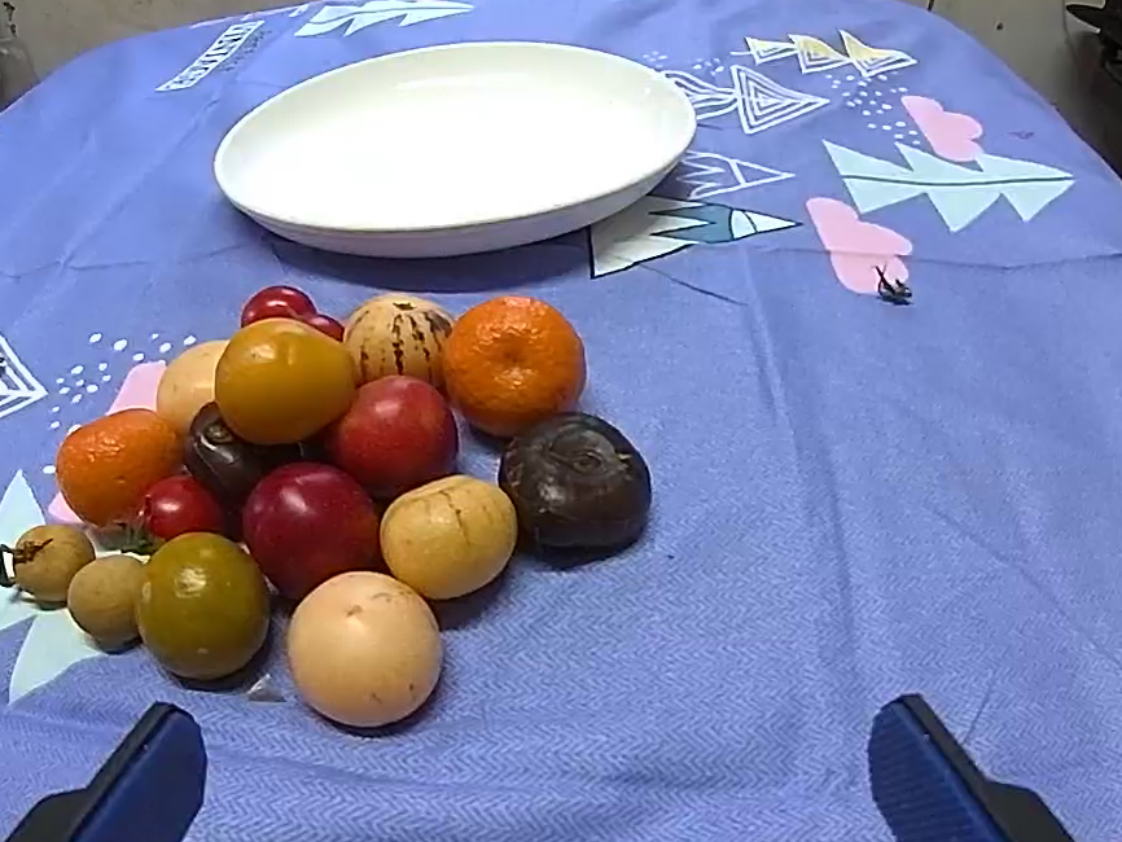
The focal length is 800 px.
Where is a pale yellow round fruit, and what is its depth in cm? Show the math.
Pixel: (359, 641)
Edges: (339, 575), (388, 723)
Size in the image = sqrt((388 - 339)^2 + (723 - 575)^2) = 156 px
Real size ≈ 4.0 cm
Depth = focal length * real size / size in the image = 800 * 4.0 / 156 = 20.5 cm
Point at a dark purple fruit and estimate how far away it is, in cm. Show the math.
Pixel: (575, 478)
Edges: (499, 482), (649, 482)
Size in the image = 649 - 499 = 150 px
Real size ≈ 4.5 cm
Depth = focal length * real size / size in the image = 800 * 4.5 / 150 = 24.0 cm
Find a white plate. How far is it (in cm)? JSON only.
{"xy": [438, 150], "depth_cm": 42.3}
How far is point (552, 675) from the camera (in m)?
0.212
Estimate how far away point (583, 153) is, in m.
0.412
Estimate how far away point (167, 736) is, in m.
0.094
